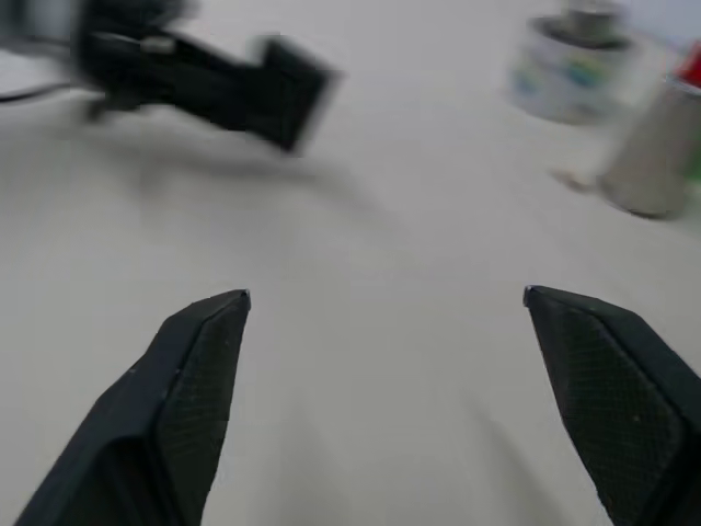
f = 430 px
Which sits further from the lens, pixel (646, 466) or pixel (673, 100)? Answer: Pixel (673, 100).
Which sits further from the lens, pixel (566, 57) or pixel (563, 356)? Answer: Pixel (566, 57).
Which sits further from the lens, pixel (630, 424) or pixel (566, 298)? Answer: Pixel (566, 298).
